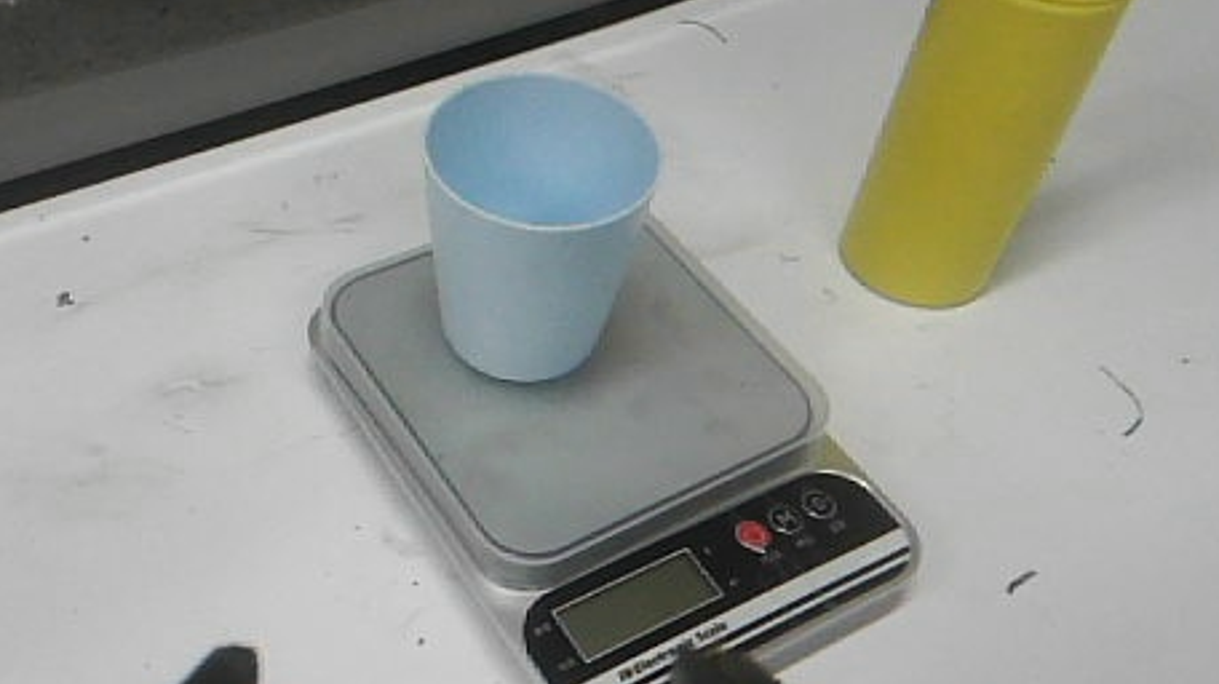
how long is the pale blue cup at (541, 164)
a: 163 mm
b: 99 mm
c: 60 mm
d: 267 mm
b: 99 mm
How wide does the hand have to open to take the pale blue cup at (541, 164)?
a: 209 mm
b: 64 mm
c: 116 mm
b: 64 mm
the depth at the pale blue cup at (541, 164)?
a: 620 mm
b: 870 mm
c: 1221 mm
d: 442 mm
d: 442 mm
